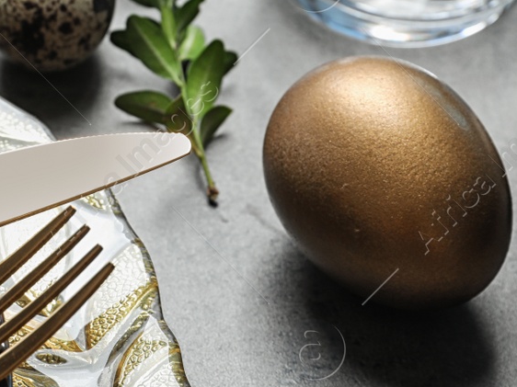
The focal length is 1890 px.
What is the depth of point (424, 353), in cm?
40.4
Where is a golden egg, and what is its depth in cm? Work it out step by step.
Position in the image: (387, 183)
Endpoints: (296, 83), (484, 286)
Size in the image = sqrt((484 - 296)^2 + (286 - 83)^2) = 277 px
Real size ≈ 5.7 cm
Depth = focal length * real size / size in the image = 1890 * 5.7 / 277 = 38.9 cm
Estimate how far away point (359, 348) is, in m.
0.405
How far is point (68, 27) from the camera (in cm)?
44.0
